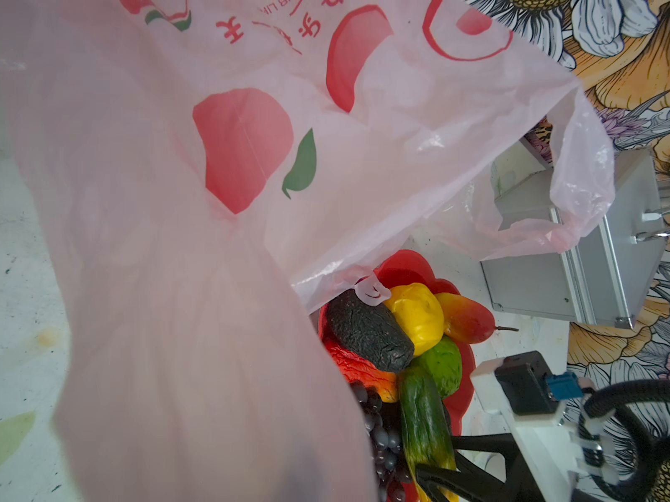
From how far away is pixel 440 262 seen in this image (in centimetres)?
42.0

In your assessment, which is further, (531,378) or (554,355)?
(554,355)

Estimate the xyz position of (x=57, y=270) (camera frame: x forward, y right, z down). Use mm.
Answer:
(193, -195, 13)

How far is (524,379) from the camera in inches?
8.20

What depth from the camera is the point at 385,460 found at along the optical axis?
27.8 cm

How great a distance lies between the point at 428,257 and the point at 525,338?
0.995 ft

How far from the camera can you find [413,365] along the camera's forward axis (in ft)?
1.019

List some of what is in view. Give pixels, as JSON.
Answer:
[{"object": "plastic bag", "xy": [327, 144]}]

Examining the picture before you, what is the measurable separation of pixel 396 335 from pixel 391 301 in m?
0.045

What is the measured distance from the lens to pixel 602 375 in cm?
65.0

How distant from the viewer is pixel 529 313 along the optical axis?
44.7 cm

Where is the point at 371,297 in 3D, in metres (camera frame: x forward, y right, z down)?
(0.267, 0.034, 0.040)

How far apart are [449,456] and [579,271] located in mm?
280

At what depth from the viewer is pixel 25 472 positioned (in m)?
0.185

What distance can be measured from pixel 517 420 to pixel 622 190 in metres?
0.335

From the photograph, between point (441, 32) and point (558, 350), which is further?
point (558, 350)

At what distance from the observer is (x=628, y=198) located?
0.379 metres

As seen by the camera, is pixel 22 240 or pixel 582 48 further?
pixel 582 48
